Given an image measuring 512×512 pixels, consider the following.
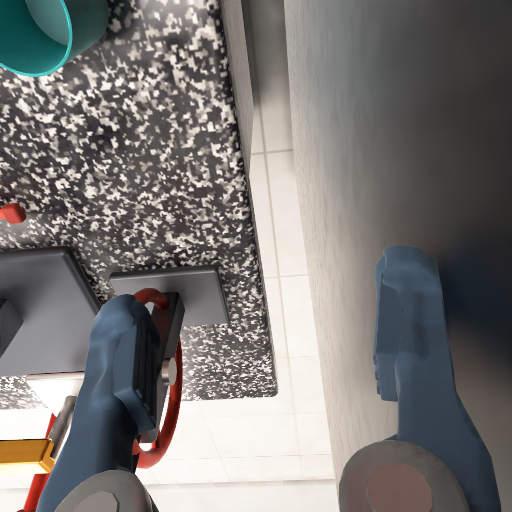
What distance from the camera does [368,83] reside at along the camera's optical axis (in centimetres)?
16.7

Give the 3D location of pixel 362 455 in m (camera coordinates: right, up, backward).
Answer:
(0.017, -0.033, -0.063)

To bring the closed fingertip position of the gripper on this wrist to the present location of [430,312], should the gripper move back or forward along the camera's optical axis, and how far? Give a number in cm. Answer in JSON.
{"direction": "back", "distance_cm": 3.3}

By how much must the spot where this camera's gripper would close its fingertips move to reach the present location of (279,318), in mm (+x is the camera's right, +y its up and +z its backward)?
(116, -299, -1788)

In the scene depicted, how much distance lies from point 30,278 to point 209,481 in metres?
3.29

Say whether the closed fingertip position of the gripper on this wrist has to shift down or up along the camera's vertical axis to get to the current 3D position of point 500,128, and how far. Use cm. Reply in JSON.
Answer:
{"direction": "up", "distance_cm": 3.7}

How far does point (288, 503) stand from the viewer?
3012mm

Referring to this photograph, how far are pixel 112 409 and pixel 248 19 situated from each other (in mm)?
1250

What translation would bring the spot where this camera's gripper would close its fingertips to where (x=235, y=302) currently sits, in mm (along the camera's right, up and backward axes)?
(-29, -50, -396)

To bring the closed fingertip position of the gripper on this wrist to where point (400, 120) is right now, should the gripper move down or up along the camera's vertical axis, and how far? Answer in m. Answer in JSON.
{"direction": "up", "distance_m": 0.059}

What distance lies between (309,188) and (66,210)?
0.37 m

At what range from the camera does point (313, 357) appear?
2.10 metres

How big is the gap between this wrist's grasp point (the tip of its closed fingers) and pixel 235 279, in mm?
371

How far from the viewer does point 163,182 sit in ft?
1.33

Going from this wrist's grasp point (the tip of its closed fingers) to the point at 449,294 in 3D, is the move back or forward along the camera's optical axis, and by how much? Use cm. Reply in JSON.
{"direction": "back", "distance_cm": 2.4}

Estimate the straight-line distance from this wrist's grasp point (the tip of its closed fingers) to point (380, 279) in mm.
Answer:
38

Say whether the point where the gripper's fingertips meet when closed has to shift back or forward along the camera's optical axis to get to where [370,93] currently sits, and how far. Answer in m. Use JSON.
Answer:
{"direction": "forward", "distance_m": 0.042}

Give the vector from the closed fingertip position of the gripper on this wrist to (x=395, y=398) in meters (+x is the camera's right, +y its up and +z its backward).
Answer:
(0.030, -0.019, 0.035)

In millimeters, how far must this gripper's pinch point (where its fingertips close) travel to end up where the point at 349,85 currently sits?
148

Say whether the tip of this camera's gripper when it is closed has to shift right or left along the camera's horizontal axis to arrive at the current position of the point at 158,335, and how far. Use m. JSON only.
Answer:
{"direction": "left", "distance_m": 0.033}
